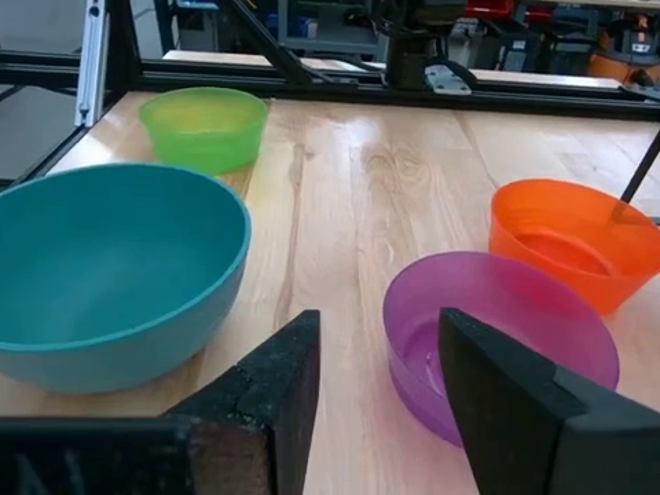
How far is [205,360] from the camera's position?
246 mm

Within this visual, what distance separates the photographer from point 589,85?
617 millimetres

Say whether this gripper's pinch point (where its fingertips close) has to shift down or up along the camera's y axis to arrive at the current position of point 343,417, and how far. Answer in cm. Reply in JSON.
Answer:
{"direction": "down", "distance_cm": 6.7}

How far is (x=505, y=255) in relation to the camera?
0.960 feet

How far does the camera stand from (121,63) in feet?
1.717

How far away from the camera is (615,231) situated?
32.6cm

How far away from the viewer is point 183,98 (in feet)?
1.472

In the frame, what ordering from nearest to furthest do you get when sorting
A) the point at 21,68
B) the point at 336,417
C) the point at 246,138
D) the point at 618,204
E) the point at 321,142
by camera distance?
1. the point at 336,417
2. the point at 618,204
3. the point at 246,138
4. the point at 321,142
5. the point at 21,68

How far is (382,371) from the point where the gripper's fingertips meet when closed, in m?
0.149

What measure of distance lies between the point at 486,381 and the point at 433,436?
159 mm

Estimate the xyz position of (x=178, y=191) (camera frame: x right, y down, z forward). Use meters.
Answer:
(-0.093, -0.034, 0.274)

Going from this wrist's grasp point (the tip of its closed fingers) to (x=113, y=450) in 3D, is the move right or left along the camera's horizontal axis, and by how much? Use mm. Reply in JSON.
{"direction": "left", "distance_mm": 29}

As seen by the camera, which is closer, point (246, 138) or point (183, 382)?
point (183, 382)

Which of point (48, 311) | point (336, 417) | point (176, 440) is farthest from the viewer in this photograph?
point (48, 311)

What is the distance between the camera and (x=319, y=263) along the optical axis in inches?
12.45

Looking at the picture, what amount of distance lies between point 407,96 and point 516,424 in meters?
0.537

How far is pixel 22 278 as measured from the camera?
24.8cm

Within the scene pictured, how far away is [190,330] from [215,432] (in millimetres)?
169

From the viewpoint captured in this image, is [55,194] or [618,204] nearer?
[55,194]

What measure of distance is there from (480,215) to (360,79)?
0.295 meters

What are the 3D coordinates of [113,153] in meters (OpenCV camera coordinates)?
(-0.205, -0.089, 0.423)

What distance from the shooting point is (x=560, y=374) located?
7.0 cm

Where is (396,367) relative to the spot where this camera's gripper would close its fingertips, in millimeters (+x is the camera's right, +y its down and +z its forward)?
(23, 43, 120)

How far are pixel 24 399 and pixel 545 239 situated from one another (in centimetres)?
35.9

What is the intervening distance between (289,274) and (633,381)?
21.7 centimetres

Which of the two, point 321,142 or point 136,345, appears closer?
point 136,345

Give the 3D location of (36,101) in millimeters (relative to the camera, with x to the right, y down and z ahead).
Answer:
(-1626, -811, 2477)
